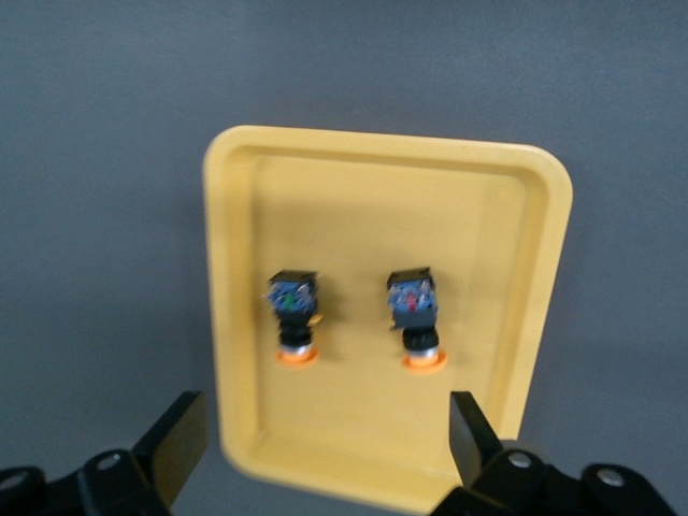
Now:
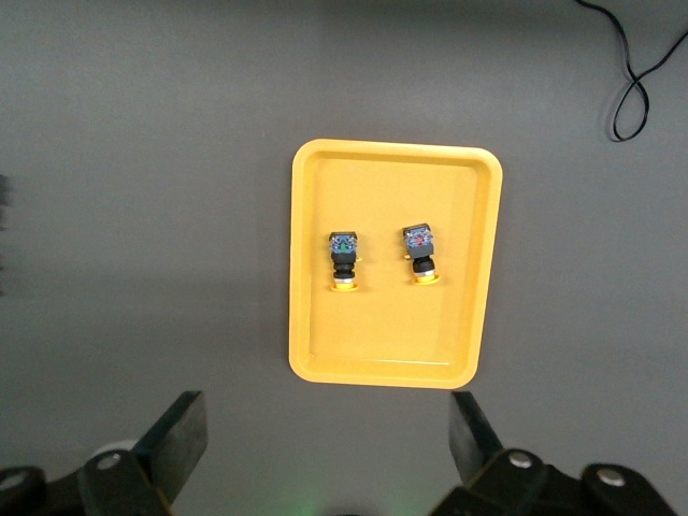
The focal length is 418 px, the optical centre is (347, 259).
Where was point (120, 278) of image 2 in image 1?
[23, 306]
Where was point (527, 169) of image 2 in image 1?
[626, 182]
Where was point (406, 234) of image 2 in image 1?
[391, 289]
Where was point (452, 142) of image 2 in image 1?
[482, 129]
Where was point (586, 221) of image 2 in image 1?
out of view
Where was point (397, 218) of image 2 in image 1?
[383, 256]
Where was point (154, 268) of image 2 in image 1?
[58, 296]
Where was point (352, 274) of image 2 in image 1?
[307, 339]
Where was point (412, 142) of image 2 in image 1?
[410, 129]
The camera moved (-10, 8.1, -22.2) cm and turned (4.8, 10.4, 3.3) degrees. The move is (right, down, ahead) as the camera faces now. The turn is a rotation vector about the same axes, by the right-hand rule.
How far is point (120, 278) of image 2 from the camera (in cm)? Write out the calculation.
In image 1: (23, 306)
Lens distortion: small
Corrected for the turn = (23, 306) rotated by (-4.8, -10.4, -3.3) degrees = (-122, 379)
Parallax in x = -122 - 120 = -242 px
Pixels from centre = -122 - 347 = -469 px
Depth = (focal length * move right - pixels from centre * move ahead) / parallax = (418 * (-10) - (-469) * (-22.2)) / (-242) = (-4180 - 10411.8) / (-242) = -14591.8 / (-242) = 60.3 cm
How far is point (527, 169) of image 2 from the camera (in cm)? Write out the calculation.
In image 1: (626, 182)
Lens distortion: small
Corrected for the turn = (626, 182) rotated by (-4.8, -10.4, -3.3) degrees = (521, 211)
Parallax in y = 211 - 169 = 42 px
Pixels from centre = 211 - 259 = -48 px
Depth = (focal length * move down - pixels from centre * move ahead) / parallax = (418 * 8.1 - (-48) * (-22.2)) / 42 = (3385.8 - 1065.6) / 42 = 2320.2 / 42 = 55.2 cm
